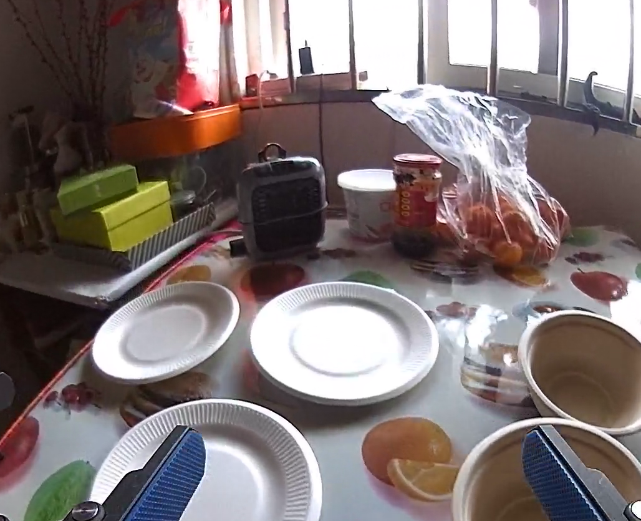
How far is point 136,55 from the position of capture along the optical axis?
0.689 m

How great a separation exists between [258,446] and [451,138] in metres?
0.475

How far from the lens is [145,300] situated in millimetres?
446

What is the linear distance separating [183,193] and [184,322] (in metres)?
0.395

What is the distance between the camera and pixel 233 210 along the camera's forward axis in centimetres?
81.2

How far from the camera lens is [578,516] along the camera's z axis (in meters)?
0.057

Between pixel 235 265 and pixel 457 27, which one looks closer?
pixel 235 265

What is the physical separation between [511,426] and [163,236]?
596 mm

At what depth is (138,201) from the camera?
610 mm

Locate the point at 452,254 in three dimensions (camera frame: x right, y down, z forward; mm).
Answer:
(186, -12, 523)

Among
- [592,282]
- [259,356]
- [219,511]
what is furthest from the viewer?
[592,282]

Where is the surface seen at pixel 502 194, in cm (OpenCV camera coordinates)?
(25.0, -9.9, 49.0)

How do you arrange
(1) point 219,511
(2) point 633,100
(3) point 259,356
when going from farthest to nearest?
(2) point 633,100 > (3) point 259,356 > (1) point 219,511

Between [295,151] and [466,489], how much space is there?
770 millimetres

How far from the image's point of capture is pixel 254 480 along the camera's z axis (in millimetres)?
232

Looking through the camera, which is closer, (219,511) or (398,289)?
(219,511)

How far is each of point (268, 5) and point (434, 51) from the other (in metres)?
0.425

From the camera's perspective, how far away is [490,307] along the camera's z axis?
1.297ft

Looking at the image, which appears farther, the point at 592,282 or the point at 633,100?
the point at 633,100

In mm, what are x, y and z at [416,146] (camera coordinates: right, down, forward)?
(188, -234, 737)

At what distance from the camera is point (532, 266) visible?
1.561ft

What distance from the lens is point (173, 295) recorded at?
45.2cm

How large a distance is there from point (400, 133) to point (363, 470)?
66.1 cm
